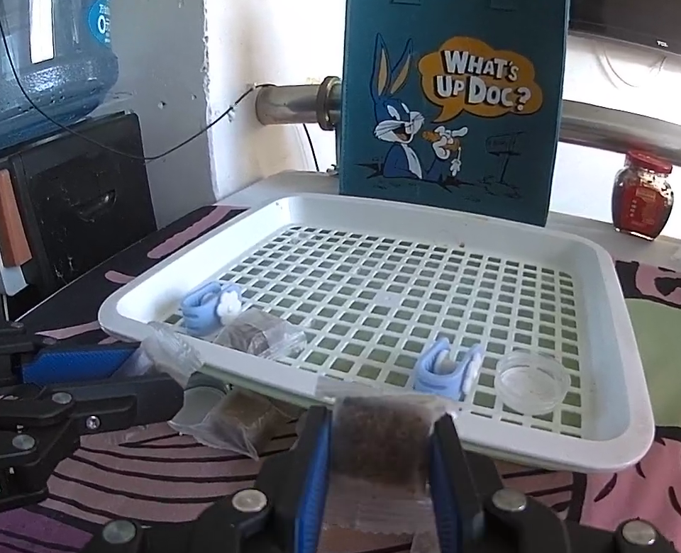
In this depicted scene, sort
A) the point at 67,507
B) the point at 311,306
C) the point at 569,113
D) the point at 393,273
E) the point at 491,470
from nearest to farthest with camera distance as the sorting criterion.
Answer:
the point at 491,470, the point at 67,507, the point at 311,306, the point at 393,273, the point at 569,113

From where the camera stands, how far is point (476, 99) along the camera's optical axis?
1.465 feet

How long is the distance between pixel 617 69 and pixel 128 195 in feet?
5.052

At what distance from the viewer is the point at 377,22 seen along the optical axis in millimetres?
443

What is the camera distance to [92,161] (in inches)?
18.04

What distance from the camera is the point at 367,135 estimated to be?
1.660ft

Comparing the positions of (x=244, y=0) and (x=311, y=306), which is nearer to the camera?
(x=311, y=306)

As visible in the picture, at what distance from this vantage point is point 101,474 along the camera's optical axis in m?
0.179

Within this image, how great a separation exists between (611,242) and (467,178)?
189 mm

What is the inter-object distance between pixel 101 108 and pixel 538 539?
0.688m

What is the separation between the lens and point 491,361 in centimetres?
23.3

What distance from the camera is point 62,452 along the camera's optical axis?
10.3 centimetres

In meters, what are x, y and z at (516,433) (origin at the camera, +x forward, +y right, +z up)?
(0.155, 0.069, -0.062)

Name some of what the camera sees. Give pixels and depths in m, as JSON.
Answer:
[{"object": "like packet", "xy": [380, 439], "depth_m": 0.104}]

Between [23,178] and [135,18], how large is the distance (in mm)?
301

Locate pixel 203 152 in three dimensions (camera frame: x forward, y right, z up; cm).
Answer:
(56.0, -18.9, 17.1)

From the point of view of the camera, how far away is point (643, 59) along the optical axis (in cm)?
111.7

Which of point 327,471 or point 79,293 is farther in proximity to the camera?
point 79,293
